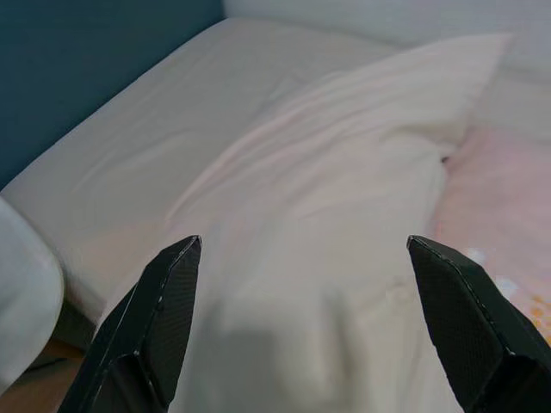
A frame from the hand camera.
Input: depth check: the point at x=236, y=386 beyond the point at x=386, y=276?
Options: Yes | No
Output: No
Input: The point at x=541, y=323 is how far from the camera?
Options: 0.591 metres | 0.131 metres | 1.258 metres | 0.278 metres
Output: 0.278 metres
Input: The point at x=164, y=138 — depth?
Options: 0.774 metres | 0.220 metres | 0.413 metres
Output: 0.774 metres
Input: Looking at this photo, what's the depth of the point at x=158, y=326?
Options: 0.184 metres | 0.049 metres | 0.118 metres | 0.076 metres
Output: 0.076 metres
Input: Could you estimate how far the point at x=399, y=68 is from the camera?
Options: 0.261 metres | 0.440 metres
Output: 0.440 metres
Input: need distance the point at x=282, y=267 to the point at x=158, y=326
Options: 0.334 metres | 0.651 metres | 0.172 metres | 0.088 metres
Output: 0.172 metres
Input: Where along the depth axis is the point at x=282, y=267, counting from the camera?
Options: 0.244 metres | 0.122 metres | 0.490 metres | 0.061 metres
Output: 0.244 metres
